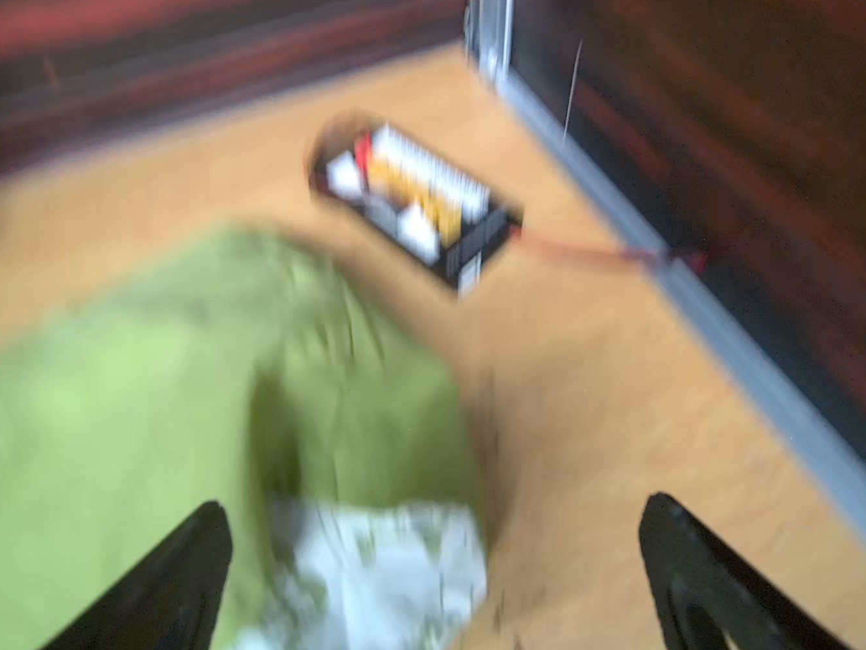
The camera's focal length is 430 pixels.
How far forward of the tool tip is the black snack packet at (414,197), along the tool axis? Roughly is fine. 207 mm.
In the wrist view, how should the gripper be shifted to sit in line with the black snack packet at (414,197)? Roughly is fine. Left by 6 mm, up by 3 mm.
